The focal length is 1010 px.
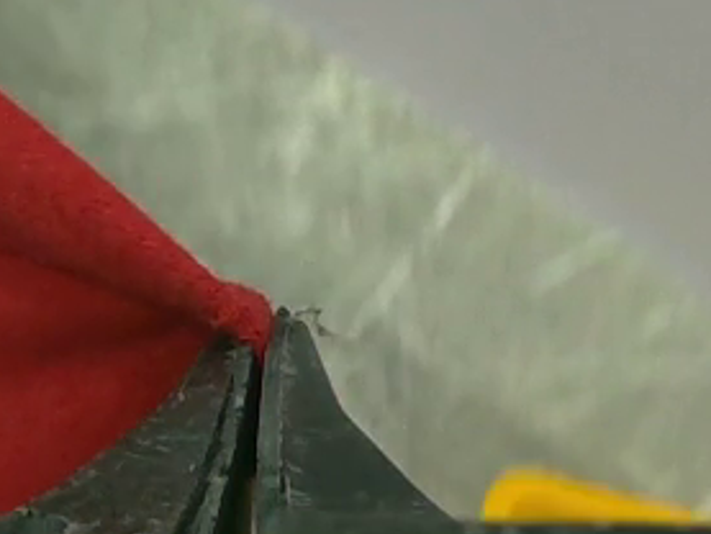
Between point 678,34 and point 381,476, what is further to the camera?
point 678,34

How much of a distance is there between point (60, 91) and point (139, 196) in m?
0.115

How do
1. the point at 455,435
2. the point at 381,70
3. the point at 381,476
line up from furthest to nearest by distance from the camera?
the point at 381,70, the point at 455,435, the point at 381,476

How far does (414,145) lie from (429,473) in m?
0.220

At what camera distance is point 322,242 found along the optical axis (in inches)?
23.96

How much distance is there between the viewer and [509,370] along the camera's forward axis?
0.559 meters

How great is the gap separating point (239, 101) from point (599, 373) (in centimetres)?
29.4

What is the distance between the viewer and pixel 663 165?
52.9 cm

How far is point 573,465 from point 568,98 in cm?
19.3

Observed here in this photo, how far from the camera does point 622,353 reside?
0.564m

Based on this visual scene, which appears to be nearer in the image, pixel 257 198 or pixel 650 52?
pixel 650 52

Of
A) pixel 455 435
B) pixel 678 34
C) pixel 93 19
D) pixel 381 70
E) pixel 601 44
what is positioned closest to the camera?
pixel 678 34

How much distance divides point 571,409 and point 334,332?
0.135 metres

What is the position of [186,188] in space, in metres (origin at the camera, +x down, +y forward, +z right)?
(-0.050, 0.635, -0.108)

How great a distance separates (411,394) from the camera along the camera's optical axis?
1.814 feet

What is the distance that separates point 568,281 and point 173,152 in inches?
10.31

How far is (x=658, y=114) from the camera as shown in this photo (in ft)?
1.665

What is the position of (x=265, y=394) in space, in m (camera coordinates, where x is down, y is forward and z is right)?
(0.014, 0.112, -0.010)

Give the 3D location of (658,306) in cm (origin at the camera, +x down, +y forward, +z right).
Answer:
(2.2, 57.9, 16.9)

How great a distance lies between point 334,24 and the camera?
66.1 cm

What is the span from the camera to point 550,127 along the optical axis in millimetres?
572

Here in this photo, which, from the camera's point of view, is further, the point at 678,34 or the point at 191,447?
the point at 678,34

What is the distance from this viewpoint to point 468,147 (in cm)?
64.3
